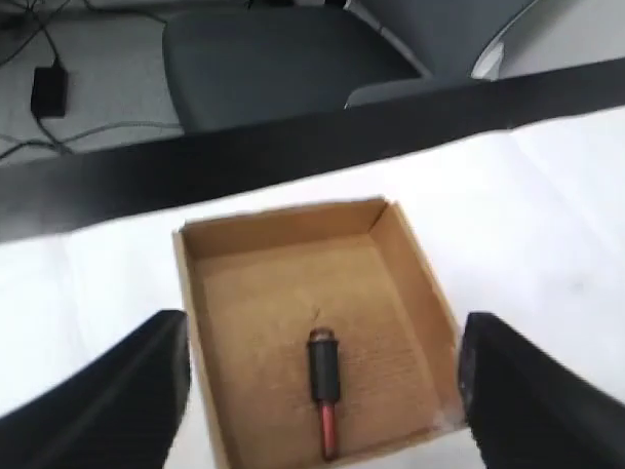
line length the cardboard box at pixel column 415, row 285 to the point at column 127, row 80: 130.6 centimetres
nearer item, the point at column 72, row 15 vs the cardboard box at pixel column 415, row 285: the cardboard box at pixel column 415, row 285
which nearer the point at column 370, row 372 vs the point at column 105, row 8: the point at column 370, row 372
